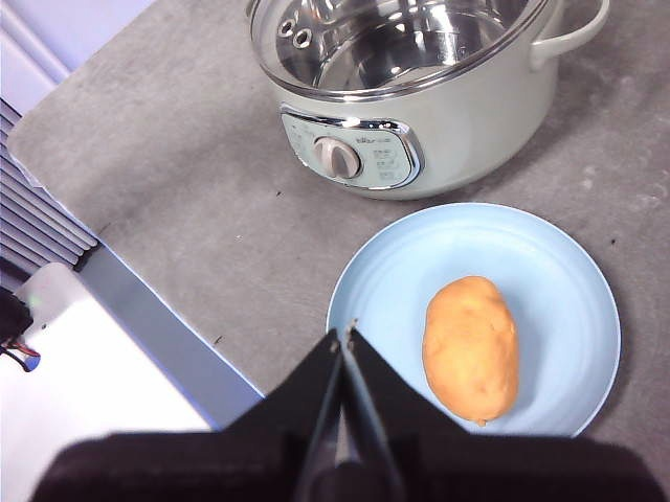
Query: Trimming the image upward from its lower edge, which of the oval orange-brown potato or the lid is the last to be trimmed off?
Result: The lid
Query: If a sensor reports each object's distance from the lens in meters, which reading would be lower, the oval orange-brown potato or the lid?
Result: The oval orange-brown potato
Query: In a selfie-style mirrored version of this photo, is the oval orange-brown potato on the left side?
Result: Yes
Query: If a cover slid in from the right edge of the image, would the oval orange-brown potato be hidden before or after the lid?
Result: Before
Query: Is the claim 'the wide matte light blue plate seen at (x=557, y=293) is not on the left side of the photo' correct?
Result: Yes
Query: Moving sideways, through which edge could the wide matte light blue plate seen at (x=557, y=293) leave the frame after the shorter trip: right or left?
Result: Right
